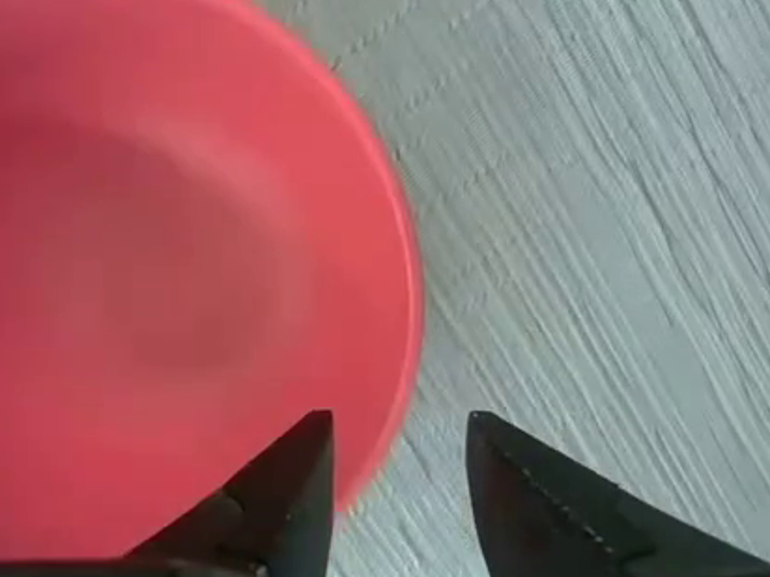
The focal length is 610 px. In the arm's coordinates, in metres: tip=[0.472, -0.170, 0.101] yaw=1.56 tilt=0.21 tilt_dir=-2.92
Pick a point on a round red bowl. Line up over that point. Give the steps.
Round red bowl: pixel (94, 262)
Going straight down, the gripper lands at: (397, 387)
Error right in the picture ≈ -0.093 m
Error up in the picture ≈ 0.030 m
Picture right, in the arm's axes = (cos(yaw), sin(yaw)) = (cos(1.56), sin(1.56)) = (0.011, 1.000)
Picture up, in the arm's axes = (-sin(yaw), cos(yaw)) = (-1.000, 0.011)
Move = error right * picture right + error up * picture up = -0.093 * (0.011, 1.000) + 0.030 * (-1.000, 0.011) = (-0.031, -0.093) m
New position = tip + move = (0.472, -0.170) + (-0.031, -0.093) = (0.441, -0.263) m
Distance to move = sqrt((-0.031)^2 + (-0.093)^2) = 0.098 m
Already lined up (within 0.02 m)? 0.098 >= 0.02, so no
